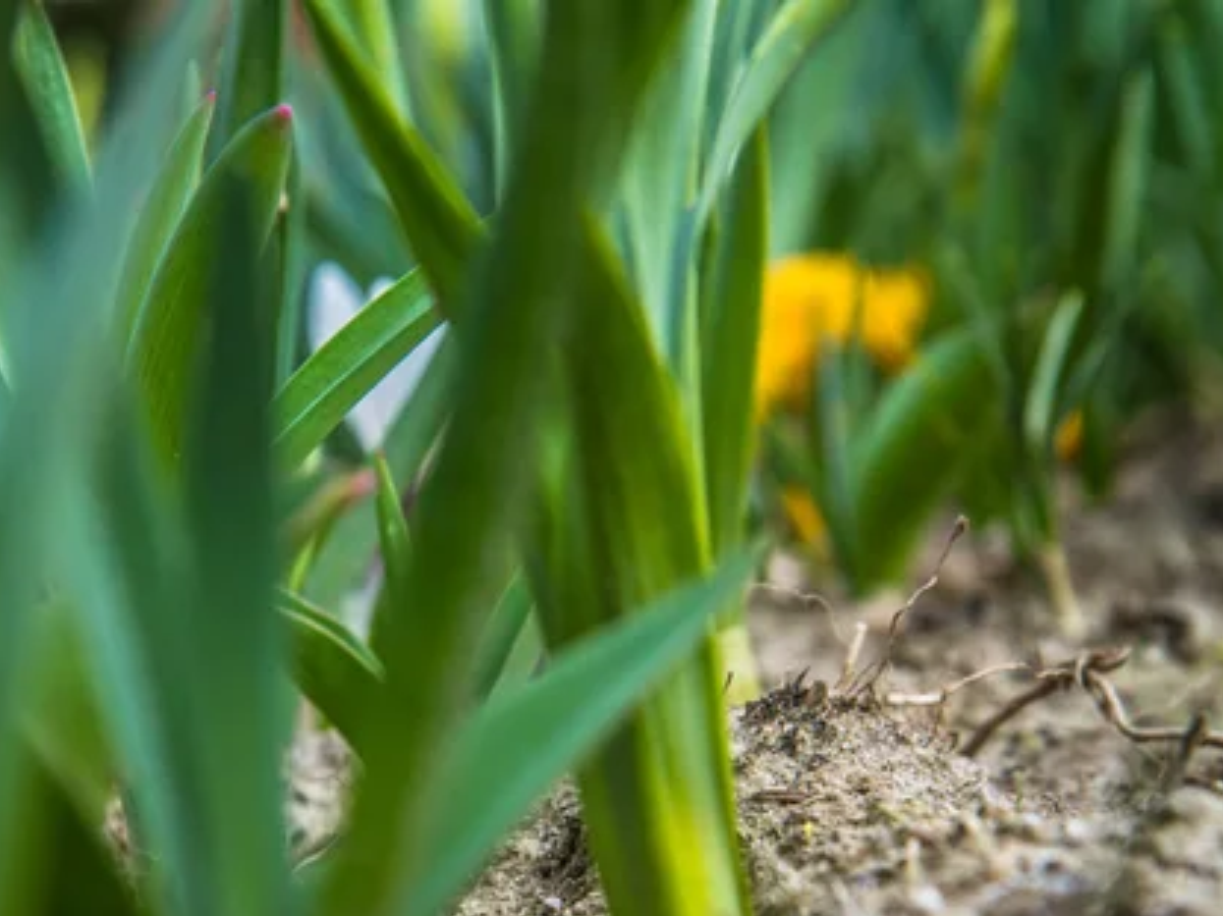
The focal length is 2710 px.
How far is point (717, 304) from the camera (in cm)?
55.1
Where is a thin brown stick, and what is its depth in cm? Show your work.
Position in the image: (906, 611)
Opposite edges: (856, 693), (965, 519)
Span in the image = √((965 − 856)² + (693 − 519)²) = 205 px
True span ≈ 4.3 cm
Depth = focal length × true span / span in the image = 2710 × 4.3 / 205 = 56.8 cm
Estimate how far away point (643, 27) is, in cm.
45.5
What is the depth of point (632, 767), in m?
0.50
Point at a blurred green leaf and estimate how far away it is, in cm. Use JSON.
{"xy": [552, 734], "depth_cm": 39.1}
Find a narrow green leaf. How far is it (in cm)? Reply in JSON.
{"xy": [237, 673], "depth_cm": 36.2}
